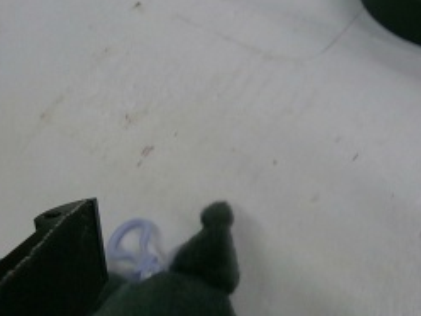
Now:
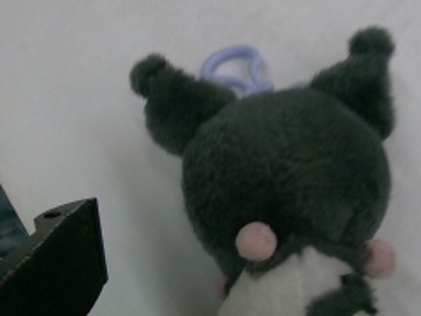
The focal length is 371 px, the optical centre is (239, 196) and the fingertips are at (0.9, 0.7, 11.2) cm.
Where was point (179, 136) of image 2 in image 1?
out of view
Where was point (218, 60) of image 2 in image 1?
[119, 234]
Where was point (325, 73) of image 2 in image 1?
[183, 248]
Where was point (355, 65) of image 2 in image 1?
[203, 238]
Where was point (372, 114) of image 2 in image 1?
[217, 277]
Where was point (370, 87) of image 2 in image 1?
[214, 256]
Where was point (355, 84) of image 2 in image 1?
[203, 255]
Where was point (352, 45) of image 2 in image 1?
[202, 218]
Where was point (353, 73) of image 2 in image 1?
[202, 246]
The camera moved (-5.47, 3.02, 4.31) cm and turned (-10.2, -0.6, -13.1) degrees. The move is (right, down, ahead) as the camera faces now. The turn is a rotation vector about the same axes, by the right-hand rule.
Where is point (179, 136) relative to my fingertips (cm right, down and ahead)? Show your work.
Match in image 1: out of view, so can't triangulate
Estimated depth ≈ 12.6 cm
Right of the camera = (x - centre x) * depth / focal length = (179 - 239) * 12.6 / 371 = -2.0 cm
Down from the camera = (y - centre y) * depth / focal length = (136 - 196) * 12.6 / 371 = -2.0 cm
Offset = (right, down, depth) - fingertips = (-2.0, -2.0, 12.6) - (0.9, 0.7, 11.2) = (-2.9, -2.7, 1.4) cm
Between the fingers? no
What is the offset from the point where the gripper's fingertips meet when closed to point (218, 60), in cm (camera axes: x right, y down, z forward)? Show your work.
Match in image 1: (119, 234)
Lens distortion: small
With the camera's turn undone = (119, 234) rotated by (10.2, 0.6, 13.1) degrees = (125, 141)
Disparity in x = 125 - 218 = -93 px
Pixels from centre = 125 - 239 = -114 px
Depth = (focal length * move right - pixels from centre * move ahead) / disparity = (371 * (-5.47) - (-114) * 4.31) / (-93) = (-2029.37 - (-491.34)) / (-93) = -1538.03 / (-93) = 16.5 cm
Right of the camera = (x - centre x) * depth / focal length = (218 - 239) * 16.5 / 371 = -0.9 cm
Down from the camera = (y - centre y) * depth / focal length = (60 - 196) * 16.5 / 371 = -6.0 cm
Offset = (right, down, depth) - fingertips = (-0.9, -6.0, 16.5) - (0.9, 0.7, 11.2) = (-1.8, -6.7, 5.3) cm
Between the fingers? no
